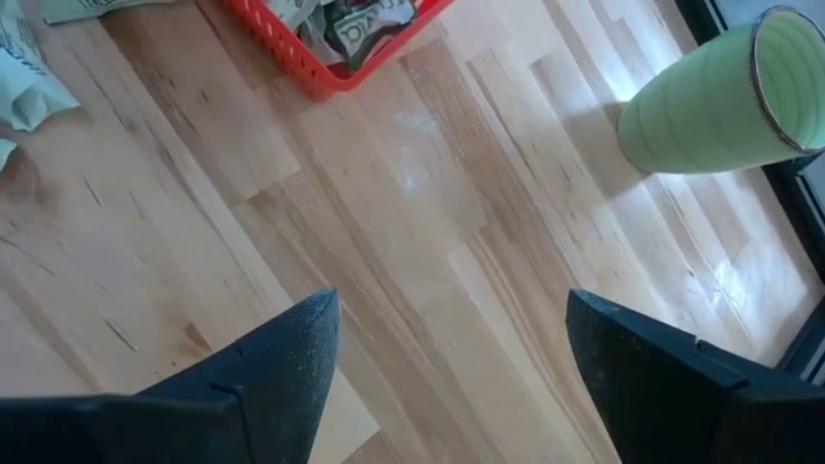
the red basket at [322, 79] left or right of hand ... Left
alignment offset from the tool axis to the green cup at [726, 115] ... Right: 16.7cm and up: 3.6cm
the red basket at [322, 79] ahead of fingertips along the gripper's pointing direction ... 11.0cm
depth at the green cup at [726, 115] ... 24.0cm
